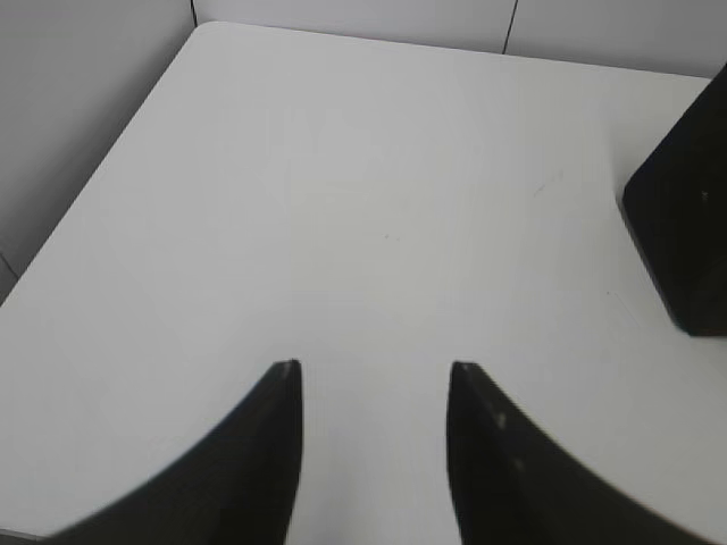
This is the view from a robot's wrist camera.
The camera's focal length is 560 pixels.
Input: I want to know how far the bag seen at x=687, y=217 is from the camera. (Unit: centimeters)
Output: It's roughly 40.8 cm from the lens.
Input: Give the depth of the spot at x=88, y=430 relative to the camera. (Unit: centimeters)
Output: It's roughly 32.7 cm from the lens.
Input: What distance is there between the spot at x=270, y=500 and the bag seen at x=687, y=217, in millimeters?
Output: Straight line: 409 mm.
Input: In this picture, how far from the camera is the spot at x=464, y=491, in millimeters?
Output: Depth: 103 mm.
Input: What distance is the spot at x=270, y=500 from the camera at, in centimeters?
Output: Somewhere near 8.9 cm.
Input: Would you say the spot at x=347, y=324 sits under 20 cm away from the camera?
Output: nope
